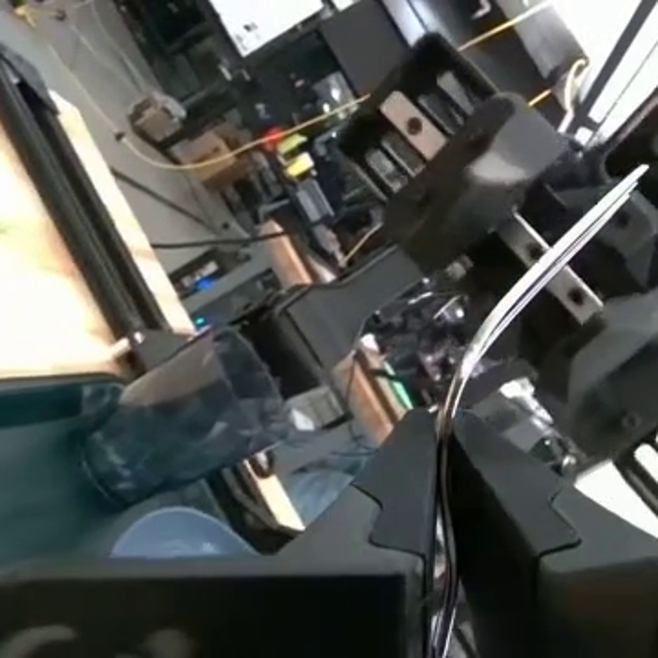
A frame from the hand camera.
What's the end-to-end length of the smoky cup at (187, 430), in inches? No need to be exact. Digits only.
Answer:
5
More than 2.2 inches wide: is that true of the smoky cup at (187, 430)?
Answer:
Yes.
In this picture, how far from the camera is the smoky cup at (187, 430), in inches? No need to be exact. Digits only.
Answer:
14
